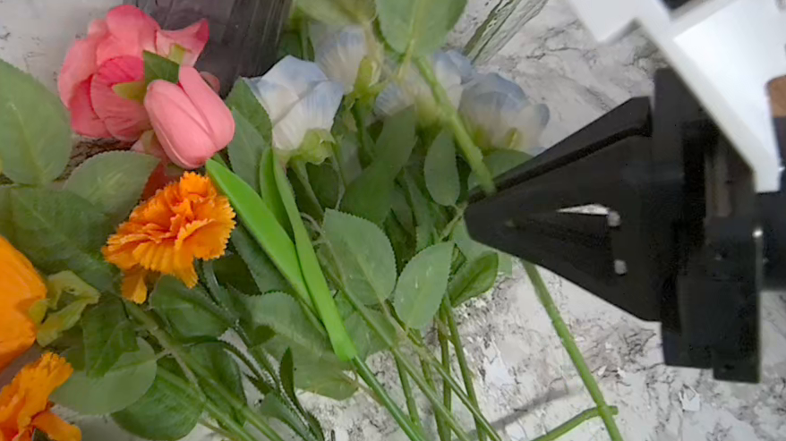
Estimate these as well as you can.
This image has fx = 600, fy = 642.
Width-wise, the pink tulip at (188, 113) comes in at 0.036 meters.
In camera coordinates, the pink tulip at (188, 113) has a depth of 0.288 meters.
